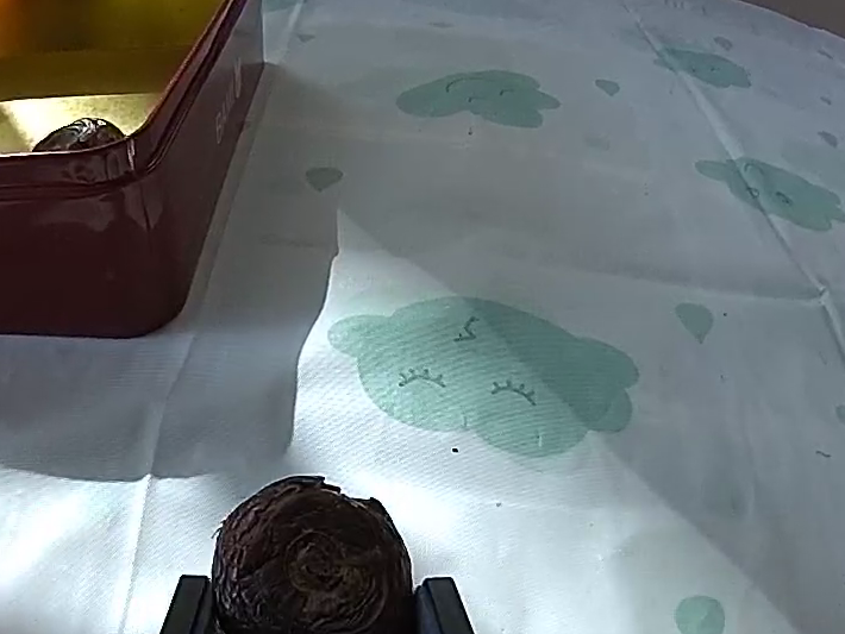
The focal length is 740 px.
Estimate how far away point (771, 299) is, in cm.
18.7
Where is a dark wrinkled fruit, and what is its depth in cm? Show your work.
Pixel: (310, 602)
Edge pixels: (214, 581), (412, 588)
Apparent size = sqrt((412 - 214)^2 + (588 - 581)^2) = 198 px
Real size ≈ 3.1 cm
Distance = focal length * real size / apparent size = 740 * 3.1 / 198 = 11.6 cm
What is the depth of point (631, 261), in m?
0.195
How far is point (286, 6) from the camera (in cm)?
32.1
